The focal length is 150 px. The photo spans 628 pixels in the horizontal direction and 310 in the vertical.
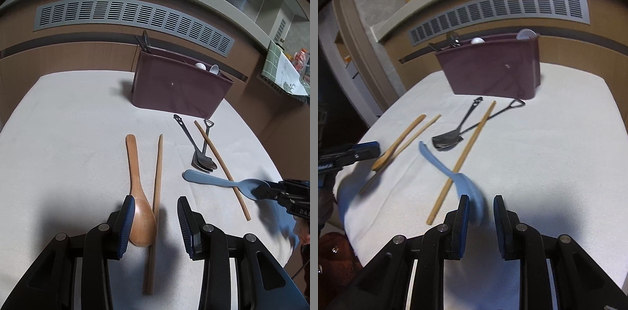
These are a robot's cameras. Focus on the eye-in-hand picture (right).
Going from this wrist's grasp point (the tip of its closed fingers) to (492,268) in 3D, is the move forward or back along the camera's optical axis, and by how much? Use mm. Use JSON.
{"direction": "back", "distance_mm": 32}

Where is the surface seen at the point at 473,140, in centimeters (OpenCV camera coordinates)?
(0.0, -1.8, 19.3)

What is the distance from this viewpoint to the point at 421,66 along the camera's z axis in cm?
50.9

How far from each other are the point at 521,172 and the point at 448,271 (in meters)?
0.12

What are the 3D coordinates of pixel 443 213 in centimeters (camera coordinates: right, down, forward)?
(-3.0, 6.0, 14.0)

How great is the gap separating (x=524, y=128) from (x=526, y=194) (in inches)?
3.67

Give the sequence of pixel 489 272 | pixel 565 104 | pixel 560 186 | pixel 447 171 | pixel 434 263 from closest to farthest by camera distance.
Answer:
pixel 434 263 → pixel 489 272 → pixel 560 186 → pixel 447 171 → pixel 565 104

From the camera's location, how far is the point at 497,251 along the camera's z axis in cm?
10.4

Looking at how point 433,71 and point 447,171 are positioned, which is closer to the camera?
point 447,171

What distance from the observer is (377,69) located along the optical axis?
49.2 cm

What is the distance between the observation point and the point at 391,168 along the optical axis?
0.21m

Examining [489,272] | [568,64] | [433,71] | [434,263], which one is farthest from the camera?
[433,71]

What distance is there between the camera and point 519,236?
0.227 ft

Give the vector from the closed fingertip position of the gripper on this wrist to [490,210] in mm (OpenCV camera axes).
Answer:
(9, 9, 2)

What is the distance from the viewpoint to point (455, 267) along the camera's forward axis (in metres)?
0.10

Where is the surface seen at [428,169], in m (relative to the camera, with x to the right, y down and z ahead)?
(-0.057, 0.019, 0.184)

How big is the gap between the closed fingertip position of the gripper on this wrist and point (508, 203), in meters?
0.03

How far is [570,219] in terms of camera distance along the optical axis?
0.10 meters

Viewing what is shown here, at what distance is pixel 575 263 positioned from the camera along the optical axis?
0.140 feet

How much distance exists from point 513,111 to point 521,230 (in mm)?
181

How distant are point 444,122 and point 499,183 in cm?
14.9

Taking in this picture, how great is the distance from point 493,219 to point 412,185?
0.365 ft

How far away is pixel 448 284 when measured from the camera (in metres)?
0.09

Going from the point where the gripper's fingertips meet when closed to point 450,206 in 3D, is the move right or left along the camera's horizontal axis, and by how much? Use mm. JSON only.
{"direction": "left", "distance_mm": 31}

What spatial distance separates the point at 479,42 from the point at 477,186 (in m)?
0.21

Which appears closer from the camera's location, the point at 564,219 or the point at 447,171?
the point at 564,219

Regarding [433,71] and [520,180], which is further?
[433,71]
